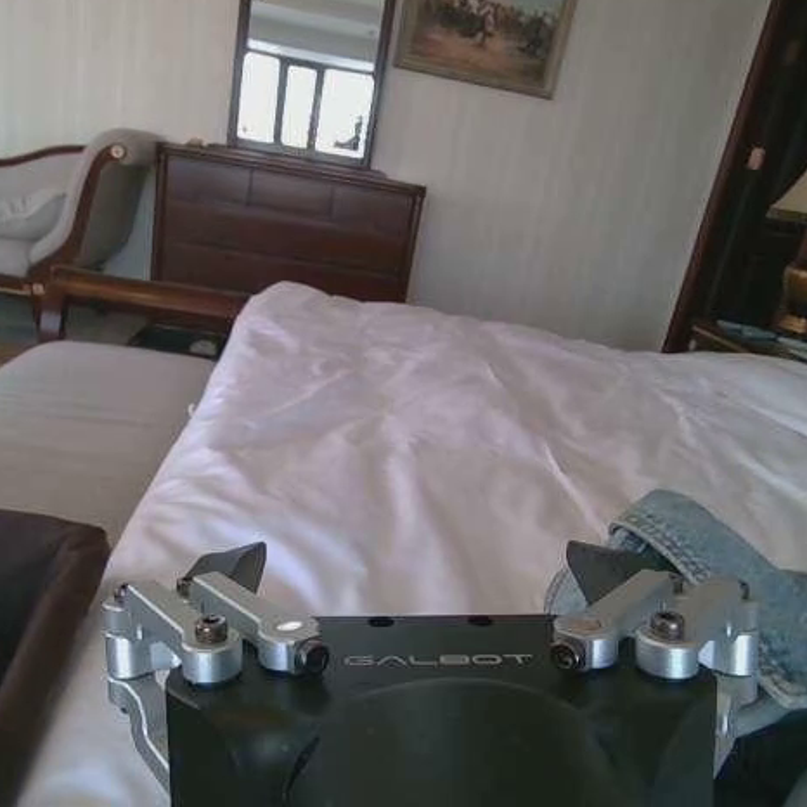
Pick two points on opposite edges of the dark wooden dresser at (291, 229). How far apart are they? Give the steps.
True size ≈ 115.2 cm
Endpoints: (156, 208), (412, 249)
Apparent size = √((412 − 156)² + (249 − 208)²) = 259 px
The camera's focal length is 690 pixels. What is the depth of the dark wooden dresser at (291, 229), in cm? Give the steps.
Depth = focal length × true size / apparent size = 690 × 115.2 / 259 = 306.9 cm
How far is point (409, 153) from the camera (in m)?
3.504
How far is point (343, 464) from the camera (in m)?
0.745
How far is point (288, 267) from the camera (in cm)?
311.7
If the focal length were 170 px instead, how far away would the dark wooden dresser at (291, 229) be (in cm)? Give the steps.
Depth = focal length × true size / apparent size = 170 × 115.2 / 259 = 75.6 cm
